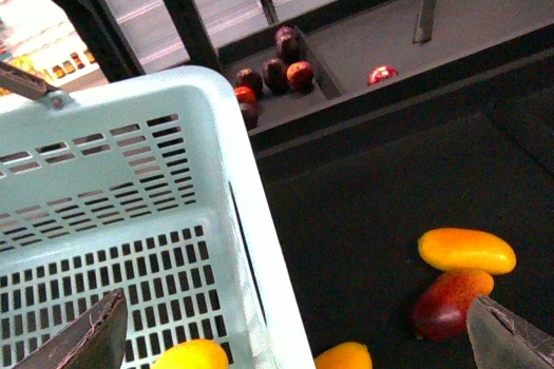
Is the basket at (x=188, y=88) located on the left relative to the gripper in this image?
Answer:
Yep
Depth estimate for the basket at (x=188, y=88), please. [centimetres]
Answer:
31.4 centimetres
